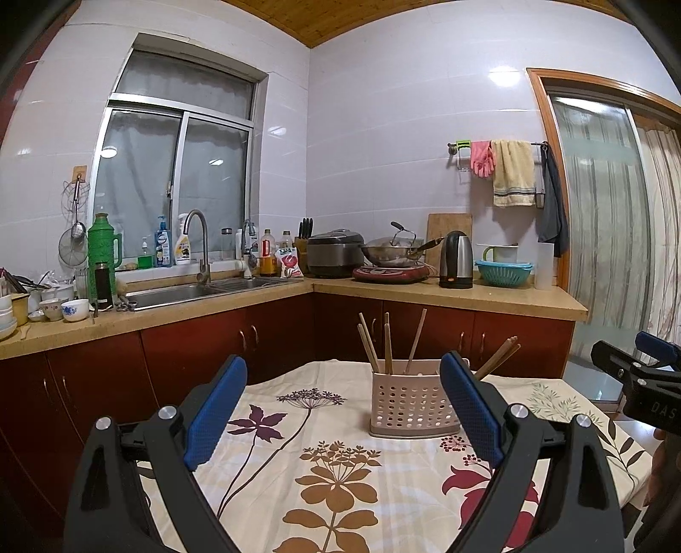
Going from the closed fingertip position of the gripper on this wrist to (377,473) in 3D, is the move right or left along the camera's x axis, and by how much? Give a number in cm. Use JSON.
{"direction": "right", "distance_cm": 5.9}

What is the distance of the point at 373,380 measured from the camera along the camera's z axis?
16.84 inches

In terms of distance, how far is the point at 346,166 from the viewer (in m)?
1.674

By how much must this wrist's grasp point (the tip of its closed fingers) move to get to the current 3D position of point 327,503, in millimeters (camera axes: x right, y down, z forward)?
(-21, 283, 154)

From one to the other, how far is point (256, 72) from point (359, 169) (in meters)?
1.126

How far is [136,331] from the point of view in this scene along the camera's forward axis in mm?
573

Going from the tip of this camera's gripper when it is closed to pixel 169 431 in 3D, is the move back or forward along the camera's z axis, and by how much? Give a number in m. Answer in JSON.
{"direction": "back", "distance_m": 0.069}

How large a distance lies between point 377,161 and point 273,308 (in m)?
1.152

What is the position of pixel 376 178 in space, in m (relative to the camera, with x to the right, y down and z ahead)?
(0.219, -0.690, 1.563)

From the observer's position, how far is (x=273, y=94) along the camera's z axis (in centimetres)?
150.7

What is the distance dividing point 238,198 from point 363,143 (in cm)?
92.9

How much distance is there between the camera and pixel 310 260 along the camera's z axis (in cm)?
135.5

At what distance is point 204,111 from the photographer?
3.980 feet

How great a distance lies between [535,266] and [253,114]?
2.047 meters

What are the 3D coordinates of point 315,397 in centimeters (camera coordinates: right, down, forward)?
(-6.5, 27.3, 59.9)

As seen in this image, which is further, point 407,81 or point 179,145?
point 407,81

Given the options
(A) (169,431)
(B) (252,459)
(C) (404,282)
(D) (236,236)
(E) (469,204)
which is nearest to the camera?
(A) (169,431)

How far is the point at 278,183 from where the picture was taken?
168.6cm

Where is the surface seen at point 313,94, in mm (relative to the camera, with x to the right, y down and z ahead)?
(-243, -1623, 1754)

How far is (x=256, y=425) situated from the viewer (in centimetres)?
46.9

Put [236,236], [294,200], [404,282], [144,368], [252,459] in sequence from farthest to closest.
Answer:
[294,200], [236,236], [404,282], [144,368], [252,459]

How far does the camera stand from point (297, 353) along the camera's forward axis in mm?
1151

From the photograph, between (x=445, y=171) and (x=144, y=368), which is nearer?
(x=144, y=368)

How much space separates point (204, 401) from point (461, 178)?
1.516 metres

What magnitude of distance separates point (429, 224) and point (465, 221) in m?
0.212

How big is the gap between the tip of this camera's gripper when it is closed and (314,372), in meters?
0.667
